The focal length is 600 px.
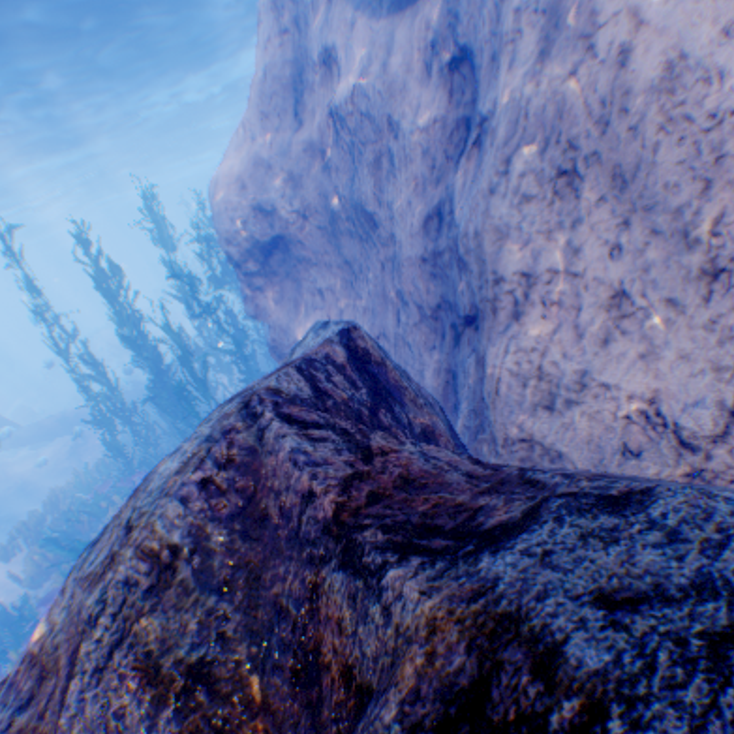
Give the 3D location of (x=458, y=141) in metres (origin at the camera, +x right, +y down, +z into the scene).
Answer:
(1.05, -2.52, 7.17)

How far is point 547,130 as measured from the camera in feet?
17.3

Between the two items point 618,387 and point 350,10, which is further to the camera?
point 350,10

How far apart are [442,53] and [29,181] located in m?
34.0

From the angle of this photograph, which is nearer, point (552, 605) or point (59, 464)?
point (552, 605)

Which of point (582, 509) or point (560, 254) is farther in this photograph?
point (560, 254)

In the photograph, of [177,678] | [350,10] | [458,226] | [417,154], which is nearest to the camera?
[177,678]

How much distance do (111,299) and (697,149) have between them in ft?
44.4

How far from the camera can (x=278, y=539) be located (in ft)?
8.01

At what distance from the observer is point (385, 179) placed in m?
8.29

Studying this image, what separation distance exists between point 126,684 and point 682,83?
17.1ft

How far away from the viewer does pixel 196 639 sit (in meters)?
2.32

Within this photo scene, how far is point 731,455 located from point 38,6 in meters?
18.0

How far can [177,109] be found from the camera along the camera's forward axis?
32.9 metres

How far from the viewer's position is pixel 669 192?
470 cm

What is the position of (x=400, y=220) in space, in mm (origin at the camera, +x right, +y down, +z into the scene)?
(445, -1876, 8159)

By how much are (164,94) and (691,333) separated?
96.7 ft

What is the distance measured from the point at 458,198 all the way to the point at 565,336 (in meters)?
2.40

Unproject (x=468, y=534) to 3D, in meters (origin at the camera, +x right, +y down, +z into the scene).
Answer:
(0.38, 0.63, 2.20)

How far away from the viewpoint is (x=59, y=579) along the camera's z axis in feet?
46.0

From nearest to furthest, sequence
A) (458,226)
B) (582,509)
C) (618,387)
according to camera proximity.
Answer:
(582,509) → (618,387) → (458,226)

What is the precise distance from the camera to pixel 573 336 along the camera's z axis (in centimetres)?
501

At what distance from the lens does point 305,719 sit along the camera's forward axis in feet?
6.65
